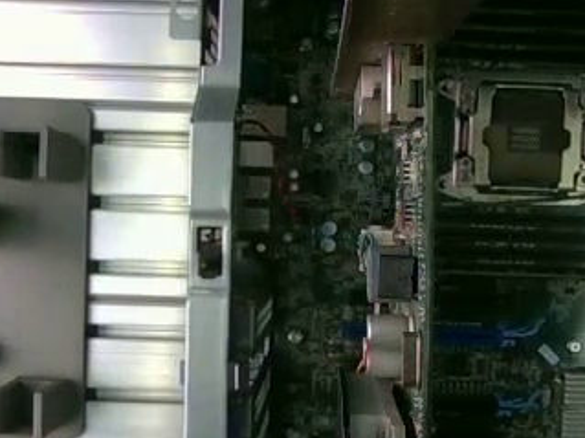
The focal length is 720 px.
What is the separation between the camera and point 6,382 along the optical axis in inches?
17.65

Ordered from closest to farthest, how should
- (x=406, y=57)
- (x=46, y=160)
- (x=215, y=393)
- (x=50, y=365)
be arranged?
1. (x=406, y=57)
2. (x=215, y=393)
3. (x=46, y=160)
4. (x=50, y=365)

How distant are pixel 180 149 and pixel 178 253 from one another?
0.064m

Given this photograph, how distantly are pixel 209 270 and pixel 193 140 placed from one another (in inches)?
1.95

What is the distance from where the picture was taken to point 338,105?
0.422 metres

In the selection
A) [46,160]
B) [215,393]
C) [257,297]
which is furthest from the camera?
[46,160]

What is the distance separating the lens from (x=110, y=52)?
451 mm

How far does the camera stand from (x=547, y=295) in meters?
0.414

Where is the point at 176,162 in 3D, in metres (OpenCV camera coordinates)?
(-0.070, -0.034, 0.447)

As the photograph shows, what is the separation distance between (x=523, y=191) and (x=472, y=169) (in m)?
0.033

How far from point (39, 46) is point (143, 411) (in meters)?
0.233

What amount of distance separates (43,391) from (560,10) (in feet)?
1.217

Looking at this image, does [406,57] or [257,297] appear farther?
[257,297]

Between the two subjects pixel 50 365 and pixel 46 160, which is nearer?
pixel 46 160

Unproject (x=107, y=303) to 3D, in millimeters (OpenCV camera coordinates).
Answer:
(-114, 52, 450)

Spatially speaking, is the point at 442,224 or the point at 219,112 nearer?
the point at 219,112

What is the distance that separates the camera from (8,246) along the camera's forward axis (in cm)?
45.0

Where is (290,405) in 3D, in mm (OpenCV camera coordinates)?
(-1, 111, 423)

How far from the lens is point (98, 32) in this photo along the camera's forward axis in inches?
17.78

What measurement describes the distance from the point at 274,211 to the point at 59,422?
0.180 meters

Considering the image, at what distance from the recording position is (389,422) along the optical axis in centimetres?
13.1

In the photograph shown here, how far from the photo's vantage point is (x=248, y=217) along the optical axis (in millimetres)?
408

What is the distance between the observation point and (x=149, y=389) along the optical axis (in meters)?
0.448
